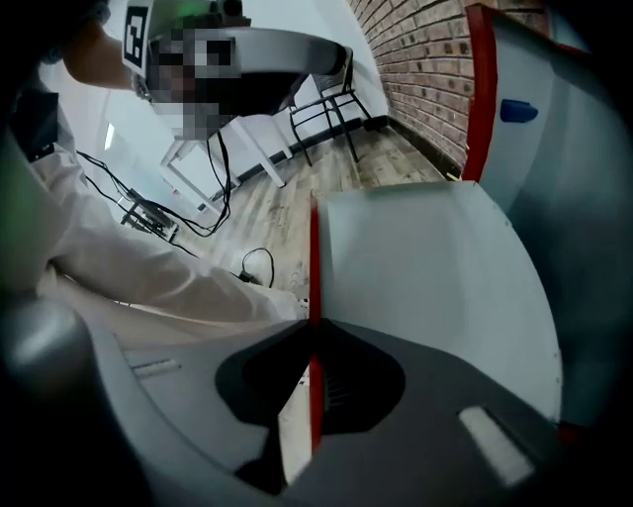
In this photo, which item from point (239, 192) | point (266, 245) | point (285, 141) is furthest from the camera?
point (239, 192)

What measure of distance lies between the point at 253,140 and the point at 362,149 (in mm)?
724

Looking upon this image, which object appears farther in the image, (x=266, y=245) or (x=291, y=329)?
(x=266, y=245)

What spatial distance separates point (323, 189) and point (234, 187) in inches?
57.09

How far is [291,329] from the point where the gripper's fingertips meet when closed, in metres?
0.02

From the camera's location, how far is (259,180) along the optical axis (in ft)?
4.61

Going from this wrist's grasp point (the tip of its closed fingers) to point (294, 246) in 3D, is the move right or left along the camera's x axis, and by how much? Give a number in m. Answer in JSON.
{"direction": "left", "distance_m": 0.094}

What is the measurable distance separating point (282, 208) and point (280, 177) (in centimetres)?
30.7

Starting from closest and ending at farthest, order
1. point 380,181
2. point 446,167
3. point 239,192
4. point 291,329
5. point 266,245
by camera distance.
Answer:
point 291,329 → point 446,167 → point 380,181 → point 266,245 → point 239,192

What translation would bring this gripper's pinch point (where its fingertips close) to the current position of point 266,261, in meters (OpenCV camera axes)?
(-0.240, 0.020, 0.619)

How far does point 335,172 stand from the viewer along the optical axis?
2.841 ft

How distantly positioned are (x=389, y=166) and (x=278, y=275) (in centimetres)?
78.0

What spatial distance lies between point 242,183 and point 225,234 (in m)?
0.85

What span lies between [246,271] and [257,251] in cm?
12.9

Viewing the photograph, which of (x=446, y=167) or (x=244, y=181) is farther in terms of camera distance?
(x=244, y=181)

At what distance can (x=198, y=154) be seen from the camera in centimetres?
131.7

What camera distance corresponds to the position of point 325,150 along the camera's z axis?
1.12 metres

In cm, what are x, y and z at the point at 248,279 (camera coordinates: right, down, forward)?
(-33.6, 16.2, 70.2)

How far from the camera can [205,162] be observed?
4.663 ft

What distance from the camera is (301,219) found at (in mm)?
772

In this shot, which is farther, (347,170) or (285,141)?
(285,141)

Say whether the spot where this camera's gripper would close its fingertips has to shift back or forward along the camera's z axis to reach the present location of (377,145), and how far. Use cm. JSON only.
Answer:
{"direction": "forward", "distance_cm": 73.9}

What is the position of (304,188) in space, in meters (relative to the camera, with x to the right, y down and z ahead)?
(-0.076, -0.379, 0.926)

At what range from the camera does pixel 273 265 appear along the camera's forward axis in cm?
68.7

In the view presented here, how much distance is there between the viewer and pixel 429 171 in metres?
0.56

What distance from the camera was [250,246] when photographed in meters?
0.86

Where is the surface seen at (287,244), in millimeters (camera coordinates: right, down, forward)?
(-140, -16, 723)
